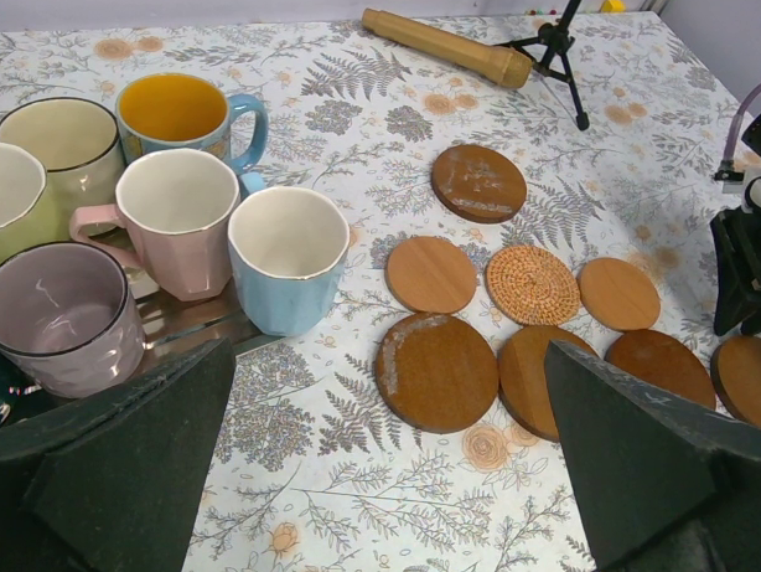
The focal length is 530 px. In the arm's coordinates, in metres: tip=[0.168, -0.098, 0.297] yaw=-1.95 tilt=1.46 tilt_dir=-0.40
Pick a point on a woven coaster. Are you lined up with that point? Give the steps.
Woven coaster: at (533, 288)
Going straight down, the gripper lands at: (314, 525)
Error right in the picture ~ 0.200 m
Error up in the picture ~ 0.226 m
Picture right, in the arm's axes = (cos(yaw), sin(yaw)) = (cos(-1.95), sin(-1.95)) = (-0.370, -0.929)
Picture up, in the arm's axes = (-sin(yaw), cos(yaw)) = (0.929, -0.370)
Move = error right * picture right + error up * picture up = 0.200 * (-0.370, -0.929) + 0.226 * (0.929, -0.370) = (0.136, -0.269) m
Goal = tip + move = (0.168, -0.098) + (0.136, -0.269) = (0.304, -0.367) m
Distance to move = sqrt(0.136**2 + (-0.269)**2) = 0.301 m
Lined up (within 0.02 m)? 0.301 >= 0.02, so no
